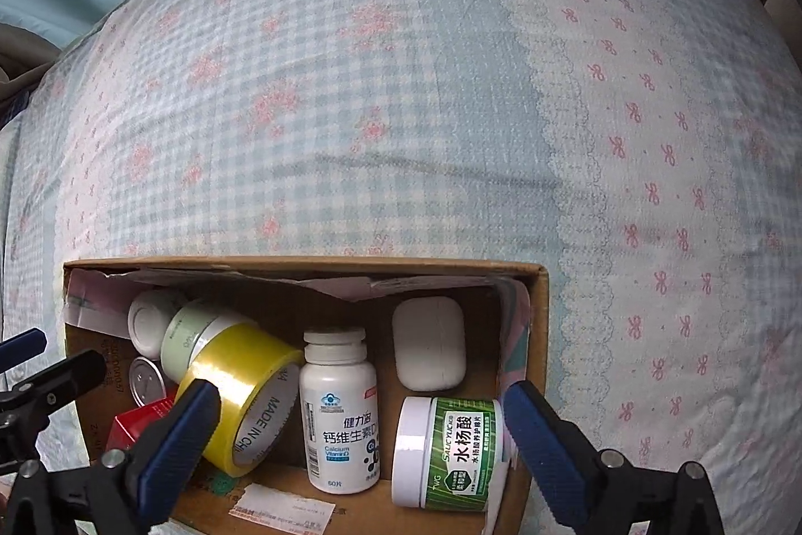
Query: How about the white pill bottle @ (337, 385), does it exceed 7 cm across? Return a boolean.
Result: False
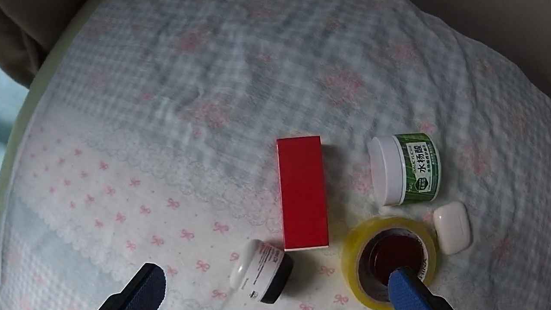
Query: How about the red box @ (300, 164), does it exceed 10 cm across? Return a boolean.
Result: False
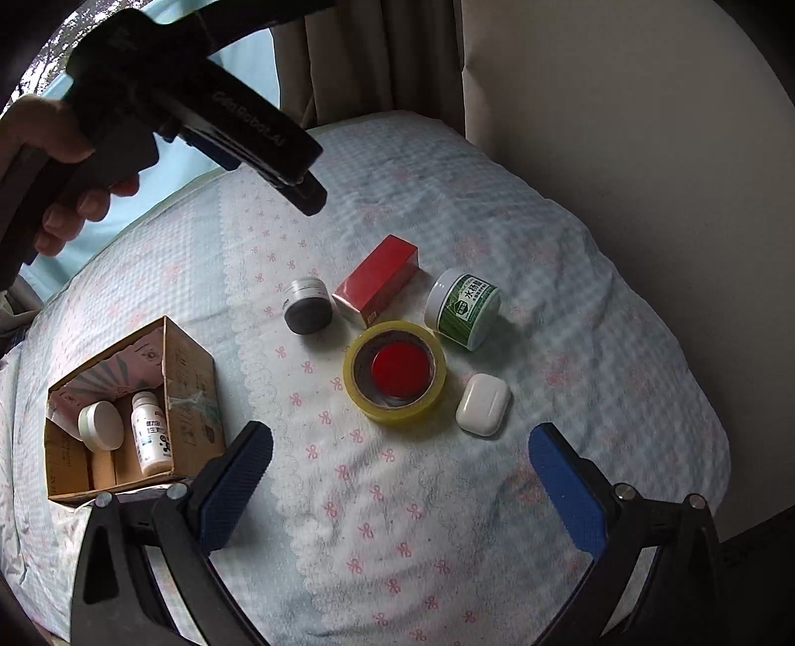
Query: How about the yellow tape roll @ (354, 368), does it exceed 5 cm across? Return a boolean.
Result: True
